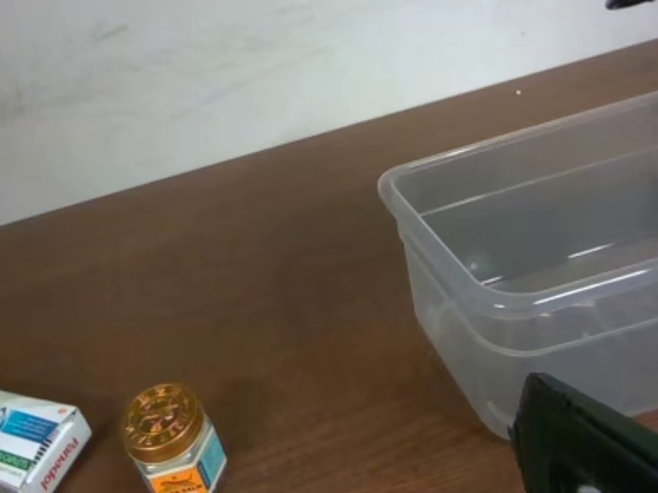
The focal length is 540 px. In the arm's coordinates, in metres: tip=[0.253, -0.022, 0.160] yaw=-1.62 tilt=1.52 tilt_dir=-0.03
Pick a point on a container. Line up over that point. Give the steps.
Container: pixel (570, 246)
Going straight down, the gripper lands: below the picture
Error right in the picture ≈ 0.171 m
Error up in the picture ≈ 0.230 m
Picture right, in the arm's axes = (cos(yaw), sin(yaw)) = (cos(-1.62), sin(-1.62)) = (-0.049, -0.999)
Picture up, in the arm's axes = (-sin(yaw), cos(yaw)) = (0.999, -0.049)
Move = error right × picture right + error up × picture up = 0.171 × (-0.049, -0.999) + 0.230 × (0.999, -0.049) = (0.221, -0.182) m
Goal = tip + move = (0.253, -0.022) + (0.221, -0.182) = (0.474, -0.204) m
Length of the move = √(0.221² + (-0.182)²) = 0.286 m
Already lined up (within 0.02 m)? 0.286 ≥ 0.02, so no
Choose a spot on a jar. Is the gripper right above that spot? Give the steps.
Jar: pixel (174, 447)
Going straight down, the gripper lands: below the picture
Error right in the picture ≈ -0.070 m
Error up in the picture ≈ 0.099 m
Picture right, in the arm's axes = (cos(yaw), sin(yaw)) = (cos(-1.62), sin(-1.62)) = (-0.049, -0.999)
Picture up, in the arm's axes = (-sin(yaw), cos(yaw)) = (0.999, -0.049)
Move = error right × picture right + error up × picture up = -0.070 × (-0.049, -0.999) + 0.099 × (0.999, -0.049) = (0.102, 0.065) m
Goal = tip + move = (0.253, -0.022) + (0.102, 0.065) = (0.355, 0.043) m
Length of the move = √(0.102² + 0.065²) = 0.121 m
Lined up (within 0.02 m)? 0.121 ≥ 0.02, so no
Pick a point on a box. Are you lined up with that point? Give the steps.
Box: pixel (44, 430)
Going straight down, the gripper lands: below the picture
Error right in the picture ≈ -0.156 m
Error up in the picture ≈ 0.135 m
Picture right, in the arm's axes = (cos(yaw), sin(yaw)) = (cos(-1.62), sin(-1.62)) = (-0.049, -0.999)
Picture up, in the arm's axes = (-sin(yaw), cos(yaw)) = (0.999, -0.049)
Move = error right × picture right + error up × picture up = -0.156 × (-0.049, -0.999) + 0.135 × (0.999, -0.049) = (0.143, 0.149) m
Goal = tip + move = (0.253, -0.022) + (0.143, 0.149) = (0.396, 0.127) m
Length of the move = √(0.143² + 0.149²) = 0.207 m
Lined up (within 0.02 m)? 0.207 ≥ 0.02, so no
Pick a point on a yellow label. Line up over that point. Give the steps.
Yellow label: pixel (181, 487)
Going straight down, the gripper lands: below the picture
Error right in the picture ≈ -0.074 m
Error up in the picture ≈ 0.096 m
Picture right, in the arm's axes = (cos(yaw), sin(yaw)) = (cos(-1.62), sin(-1.62)) = (-0.049, -0.999)
Picture up, in the arm's axes = (-sin(yaw), cos(yaw)) = (0.999, -0.049)
Move = error right × picture right + error up × picture up = -0.074 × (-0.049, -0.999) + 0.096 × (0.999, -0.049) = (0.100, 0.069) m
Goal = tip + move = (0.253, -0.022) + (0.100, 0.069) = (0.353, 0.047) m
Length of the move = √(0.100² + 0.069²) = 0.121 m
Already lined up (within 0.02 m)? 0.121 ≥ 0.02, so no
